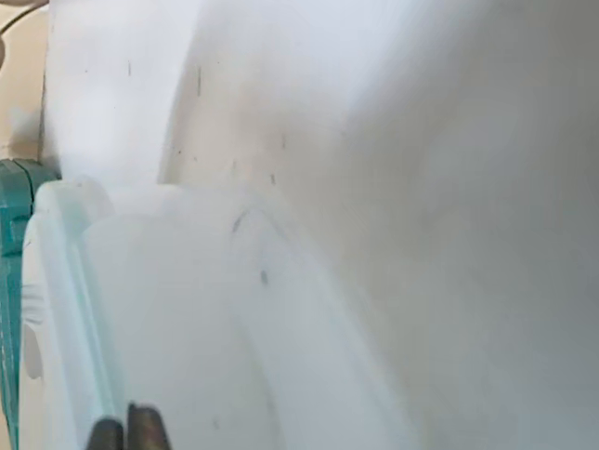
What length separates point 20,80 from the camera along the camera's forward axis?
56.9 cm

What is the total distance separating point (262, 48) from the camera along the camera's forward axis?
0.175 metres

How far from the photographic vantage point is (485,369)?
0.130 metres

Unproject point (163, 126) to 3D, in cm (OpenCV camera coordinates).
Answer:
(-5.5, -3.7, 25.3)

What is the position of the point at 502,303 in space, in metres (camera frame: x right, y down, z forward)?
(0.032, 0.011, 0.124)

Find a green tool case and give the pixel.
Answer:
(12, 286)

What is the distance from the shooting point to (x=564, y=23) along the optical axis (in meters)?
0.103

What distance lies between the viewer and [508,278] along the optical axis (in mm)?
122

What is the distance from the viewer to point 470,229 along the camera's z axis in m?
0.126

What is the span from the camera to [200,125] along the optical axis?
22.1 cm

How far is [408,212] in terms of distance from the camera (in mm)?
139
